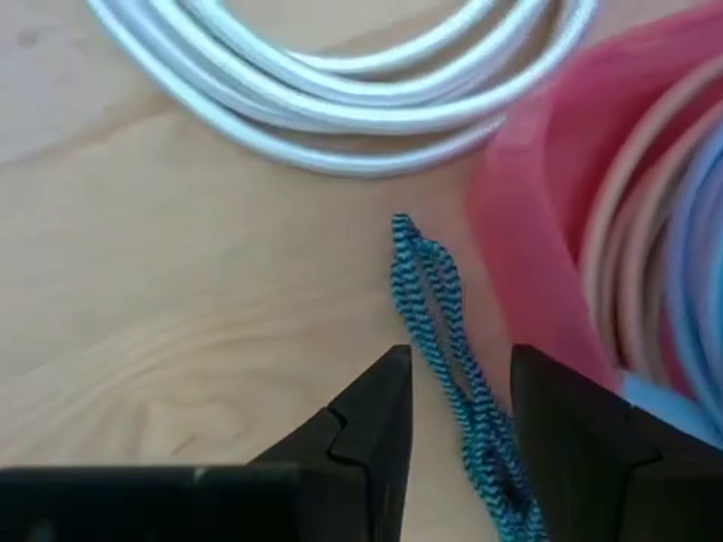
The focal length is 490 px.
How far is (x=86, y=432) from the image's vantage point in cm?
14.0

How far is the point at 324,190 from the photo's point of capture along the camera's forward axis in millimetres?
138

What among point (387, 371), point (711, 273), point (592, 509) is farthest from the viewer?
point (711, 273)

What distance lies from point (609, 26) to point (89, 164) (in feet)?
0.48

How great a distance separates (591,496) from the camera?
6.5cm

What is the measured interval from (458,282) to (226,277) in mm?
65

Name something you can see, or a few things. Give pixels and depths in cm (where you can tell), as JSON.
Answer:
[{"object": "red tray", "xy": [530, 196], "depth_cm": 12.0}, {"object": "thin braided teal cable", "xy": [439, 331]}, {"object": "wooden worktop", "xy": [109, 347], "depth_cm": 13.8}]

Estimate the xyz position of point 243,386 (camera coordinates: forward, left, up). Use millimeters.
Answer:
(142, 33, -33)

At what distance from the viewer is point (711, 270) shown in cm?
11.5

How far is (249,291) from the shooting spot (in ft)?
0.46

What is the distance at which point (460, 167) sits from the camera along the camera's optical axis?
0.459ft

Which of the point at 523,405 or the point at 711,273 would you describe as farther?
the point at 711,273

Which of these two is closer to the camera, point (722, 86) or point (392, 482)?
point (392, 482)

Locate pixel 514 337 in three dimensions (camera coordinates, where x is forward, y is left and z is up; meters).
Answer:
(0.141, -0.046, -0.020)

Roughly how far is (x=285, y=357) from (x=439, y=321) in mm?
45

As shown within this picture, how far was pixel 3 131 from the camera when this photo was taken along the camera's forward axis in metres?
0.13

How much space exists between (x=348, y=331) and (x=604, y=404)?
8.2 centimetres

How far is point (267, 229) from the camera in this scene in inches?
5.42
